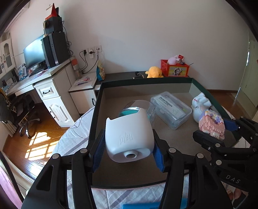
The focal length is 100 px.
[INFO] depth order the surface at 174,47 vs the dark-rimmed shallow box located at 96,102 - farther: surface at 174,47
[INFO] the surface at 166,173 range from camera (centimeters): 13
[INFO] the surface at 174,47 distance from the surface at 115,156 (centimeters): 140
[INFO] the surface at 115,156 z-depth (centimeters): 9
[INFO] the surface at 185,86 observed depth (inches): 11
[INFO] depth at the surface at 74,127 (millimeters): 214
